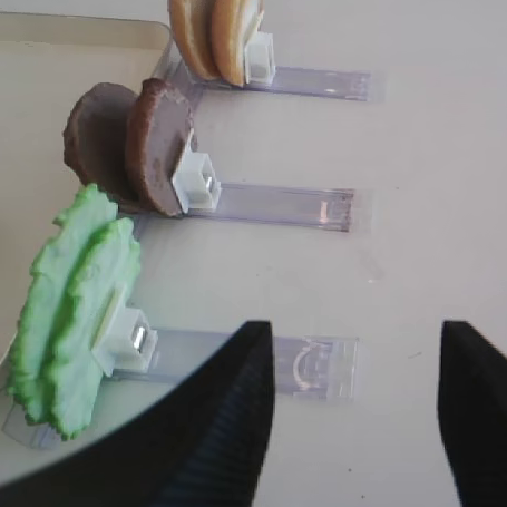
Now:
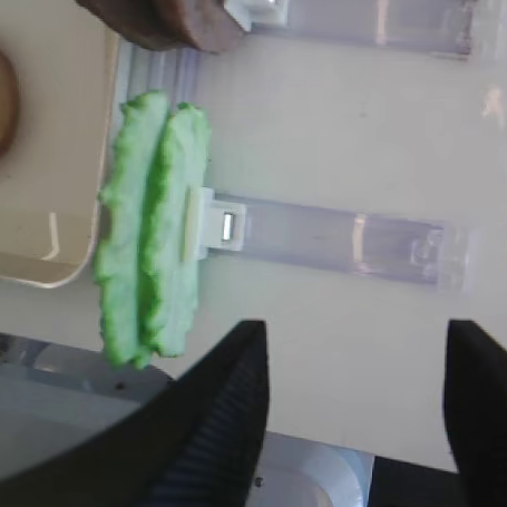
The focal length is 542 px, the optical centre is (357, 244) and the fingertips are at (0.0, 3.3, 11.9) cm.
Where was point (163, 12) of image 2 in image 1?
[127, 163]
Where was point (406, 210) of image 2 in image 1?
[300, 331]
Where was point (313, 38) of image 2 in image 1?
[235, 219]
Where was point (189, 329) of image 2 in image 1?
[86, 426]
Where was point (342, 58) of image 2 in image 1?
[256, 231]
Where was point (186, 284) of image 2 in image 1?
[89, 384]
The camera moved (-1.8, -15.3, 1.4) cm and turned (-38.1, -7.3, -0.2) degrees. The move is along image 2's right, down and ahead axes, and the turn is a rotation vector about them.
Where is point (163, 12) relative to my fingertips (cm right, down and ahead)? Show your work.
Match in image 1: (127, 163)
Lens distortion: small
Corrected for the turn = (127, 163) rotated by (38.1, 7.3, 0.2) degrees = (131, -309)
Disparity in y = -309 − 12 = -321 px
Pixels from centre = -309 − 244 = -553 px
Depth = (focal length × move down − pixels from centre × move ahead) / disparity = (542 × (-15.3) − (-553) × 1.4) / (-321) = (-8292.6 − (-774.2)) / (-321) = -7518.4 / (-321) = 23.4 cm
Right of the camera = (x − centre x) × depth / focal length = (163 − 357) × 23.4 / 542 = -8.4 cm
Down from the camera = (y − centre y) × depth / focal length = (12 − 244) × 23.4 / 542 = -10.0 cm
From the fingertips = (right, down, depth) − fingertips = (-8.4, -10.0, 23.4) − (0.0, 3.3, 11.9) = (-8.4, -13.3, 11.5) cm
Is that point where the fingertips would close? no
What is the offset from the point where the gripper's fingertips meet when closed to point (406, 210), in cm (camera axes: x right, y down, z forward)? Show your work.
Match in image 1: (300, 331)
Lens distortion: small
Corrected for the turn = (300, 331) rotated by (38.1, 7.3, 0.2) degrees = (370, -56)
Disparity in y = -56 − 210 = -266 px
Pixels from centre = -56 − 244 = -300 px
Depth = (focal length × move down − pixels from centre × move ahead) / disparity = (542 × (-15.3) − (-300) × 1.4) / (-266) = (-8292.6 − (-420)) / (-266) = -7872.6 / (-266) = 29.6 cm
Right of the camera = (x − centre x) × depth / focal length = (406 − 357) × 29.6 / 542 = 2.7 cm
Down from the camera = (y − centre y) × depth / focal length = (210 − 244) × 29.6 / 542 = -1.9 cm
From the fingertips = (right, down, depth) − fingertips = (2.7, -1.9, 29.6) − (0.0, 3.3, 11.9) = (2.7, -5.2, 17.7) cm
Is that point where the fingertips would close? no
